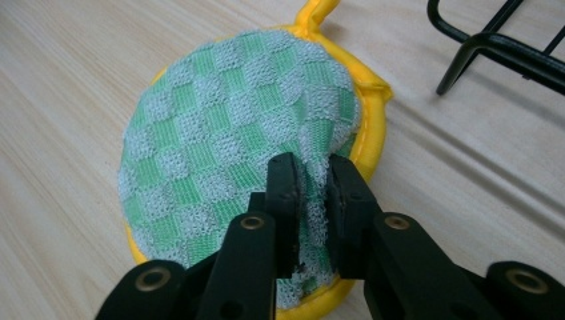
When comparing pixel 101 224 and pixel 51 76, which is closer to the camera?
pixel 101 224

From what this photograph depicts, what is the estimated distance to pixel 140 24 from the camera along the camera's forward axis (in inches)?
6.87

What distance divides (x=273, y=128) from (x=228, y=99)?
2.5 centimetres

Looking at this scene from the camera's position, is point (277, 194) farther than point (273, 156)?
No

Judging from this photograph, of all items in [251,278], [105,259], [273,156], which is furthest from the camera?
[105,259]

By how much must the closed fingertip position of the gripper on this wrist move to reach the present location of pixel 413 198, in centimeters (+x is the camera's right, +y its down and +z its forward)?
(4.6, 0.9, 0.7)

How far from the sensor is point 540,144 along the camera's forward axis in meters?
0.11

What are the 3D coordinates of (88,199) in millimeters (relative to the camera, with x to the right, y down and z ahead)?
(-105, 21, 156)

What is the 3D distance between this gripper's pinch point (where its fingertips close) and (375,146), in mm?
28

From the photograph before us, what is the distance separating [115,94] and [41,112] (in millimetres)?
53

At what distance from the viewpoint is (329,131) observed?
9.6 centimetres

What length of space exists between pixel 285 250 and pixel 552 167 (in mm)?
111

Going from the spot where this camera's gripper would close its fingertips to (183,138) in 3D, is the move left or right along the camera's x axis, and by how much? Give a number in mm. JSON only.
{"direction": "left", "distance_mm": 49}

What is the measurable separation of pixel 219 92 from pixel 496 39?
0.10 metres

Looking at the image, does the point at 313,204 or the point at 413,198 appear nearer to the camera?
the point at 313,204

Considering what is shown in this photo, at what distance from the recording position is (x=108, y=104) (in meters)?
0.17

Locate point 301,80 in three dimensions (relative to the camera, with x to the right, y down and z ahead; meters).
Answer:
(0.007, -0.028, 0.104)

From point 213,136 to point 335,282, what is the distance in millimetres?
68

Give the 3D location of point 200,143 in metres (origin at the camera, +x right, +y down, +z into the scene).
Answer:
(-0.032, -0.006, 0.114)

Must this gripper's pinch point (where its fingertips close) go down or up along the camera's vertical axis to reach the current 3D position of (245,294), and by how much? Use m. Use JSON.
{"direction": "down", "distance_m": 0.017}

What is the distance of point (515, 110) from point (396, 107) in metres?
0.05

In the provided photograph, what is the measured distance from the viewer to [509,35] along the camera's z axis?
0.408 ft

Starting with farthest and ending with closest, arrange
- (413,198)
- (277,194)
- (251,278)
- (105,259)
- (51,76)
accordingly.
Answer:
1. (51,76)
2. (105,259)
3. (413,198)
4. (277,194)
5. (251,278)

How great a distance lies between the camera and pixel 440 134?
122 millimetres

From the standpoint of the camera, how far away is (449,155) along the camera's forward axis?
120 millimetres

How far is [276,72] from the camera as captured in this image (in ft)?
0.37

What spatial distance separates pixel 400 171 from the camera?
123mm
